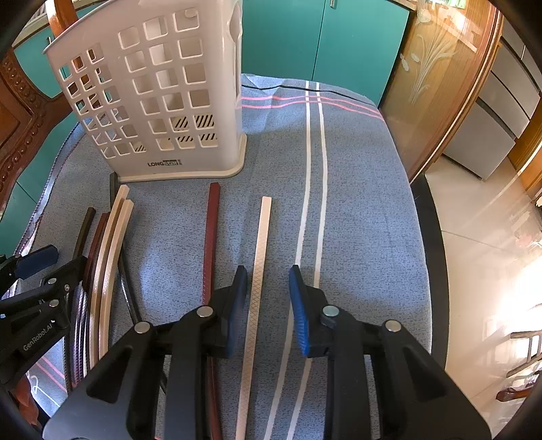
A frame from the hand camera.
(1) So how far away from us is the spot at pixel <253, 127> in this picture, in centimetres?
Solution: 19.5 cm
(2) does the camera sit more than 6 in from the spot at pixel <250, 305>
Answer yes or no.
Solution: no
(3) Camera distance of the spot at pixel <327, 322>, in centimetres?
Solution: 7.1 cm
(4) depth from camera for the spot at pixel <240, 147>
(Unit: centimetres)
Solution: 17.1 cm
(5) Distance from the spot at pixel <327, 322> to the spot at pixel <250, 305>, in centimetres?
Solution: 5.7 cm
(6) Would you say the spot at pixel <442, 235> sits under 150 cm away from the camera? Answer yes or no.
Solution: yes
